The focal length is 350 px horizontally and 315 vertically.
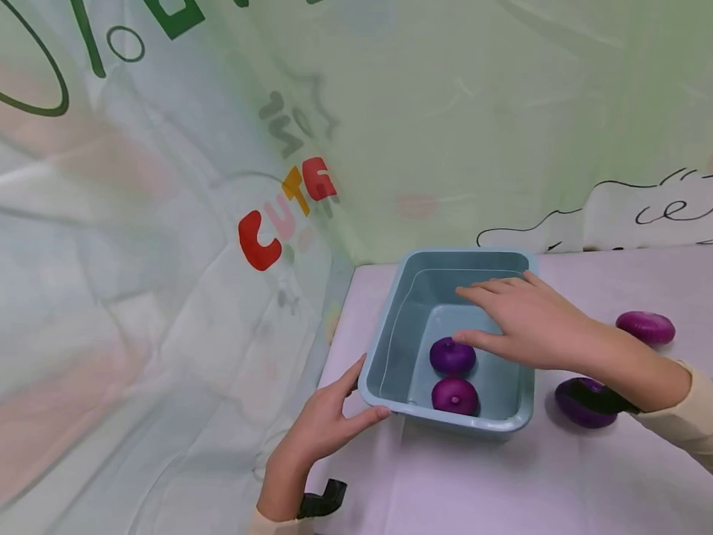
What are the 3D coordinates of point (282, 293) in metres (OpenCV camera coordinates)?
(-0.130, 0.052, 0.638)

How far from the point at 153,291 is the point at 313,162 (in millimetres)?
411

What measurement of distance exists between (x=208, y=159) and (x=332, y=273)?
0.375 meters

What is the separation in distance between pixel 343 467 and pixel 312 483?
2.17 inches

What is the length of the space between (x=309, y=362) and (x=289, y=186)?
381 millimetres

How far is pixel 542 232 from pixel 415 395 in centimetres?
44.7

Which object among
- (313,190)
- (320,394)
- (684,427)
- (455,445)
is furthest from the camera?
(313,190)

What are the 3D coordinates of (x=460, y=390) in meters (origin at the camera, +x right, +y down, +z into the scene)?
(0.166, 0.218, 0.558)

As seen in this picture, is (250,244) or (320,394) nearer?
(320,394)

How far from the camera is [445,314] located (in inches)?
29.08

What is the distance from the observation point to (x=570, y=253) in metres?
0.739

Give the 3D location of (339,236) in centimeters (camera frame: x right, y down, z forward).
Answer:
(-4.0, -8.0, 82.3)

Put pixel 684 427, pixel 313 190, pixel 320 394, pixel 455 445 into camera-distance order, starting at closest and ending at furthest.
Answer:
pixel 684 427, pixel 320 394, pixel 455 445, pixel 313 190

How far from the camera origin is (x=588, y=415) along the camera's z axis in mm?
489

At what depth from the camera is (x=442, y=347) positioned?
62.4 centimetres

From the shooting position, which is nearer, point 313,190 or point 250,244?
point 250,244

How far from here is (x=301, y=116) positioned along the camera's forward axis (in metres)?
0.612

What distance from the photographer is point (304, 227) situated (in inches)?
27.28

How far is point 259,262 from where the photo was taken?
23.04 inches

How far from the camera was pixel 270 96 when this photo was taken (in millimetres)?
602

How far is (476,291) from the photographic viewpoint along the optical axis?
40.5cm

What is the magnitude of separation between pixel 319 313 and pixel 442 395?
0.993ft
